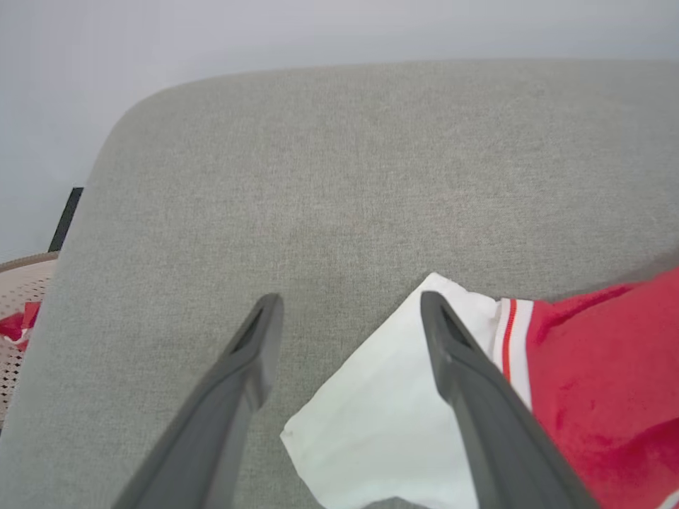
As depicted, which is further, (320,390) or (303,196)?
(303,196)

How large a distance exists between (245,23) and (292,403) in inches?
16.58

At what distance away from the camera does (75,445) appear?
22.0 centimetres

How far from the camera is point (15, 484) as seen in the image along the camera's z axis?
0.216 metres

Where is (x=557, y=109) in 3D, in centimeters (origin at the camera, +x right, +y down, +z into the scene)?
(16.8, -11.1, 24.9)

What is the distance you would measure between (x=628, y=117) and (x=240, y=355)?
0.310 m

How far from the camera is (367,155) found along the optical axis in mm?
265

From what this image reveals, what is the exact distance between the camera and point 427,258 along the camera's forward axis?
8.66 inches

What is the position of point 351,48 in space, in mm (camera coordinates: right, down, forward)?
(15, -263, 427)

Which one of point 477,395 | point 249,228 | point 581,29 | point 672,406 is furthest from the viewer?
point 581,29

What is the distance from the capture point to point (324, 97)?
0.305 metres

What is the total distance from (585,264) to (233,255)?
0.230 metres

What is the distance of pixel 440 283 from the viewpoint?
0.696ft

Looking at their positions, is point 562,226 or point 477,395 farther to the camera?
point 562,226

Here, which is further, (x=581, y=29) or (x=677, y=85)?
(x=581, y=29)

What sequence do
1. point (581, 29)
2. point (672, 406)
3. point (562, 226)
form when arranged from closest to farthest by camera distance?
point (672, 406) < point (562, 226) < point (581, 29)

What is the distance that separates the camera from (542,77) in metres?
0.269

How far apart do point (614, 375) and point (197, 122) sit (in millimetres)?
368

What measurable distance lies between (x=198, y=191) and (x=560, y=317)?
0.272 m

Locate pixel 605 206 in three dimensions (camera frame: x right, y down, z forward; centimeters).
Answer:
(17.2, -3.1, 20.9)

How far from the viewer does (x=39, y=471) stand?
8.57 inches

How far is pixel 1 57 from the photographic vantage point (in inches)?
16.92

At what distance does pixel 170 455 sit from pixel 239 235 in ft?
0.684
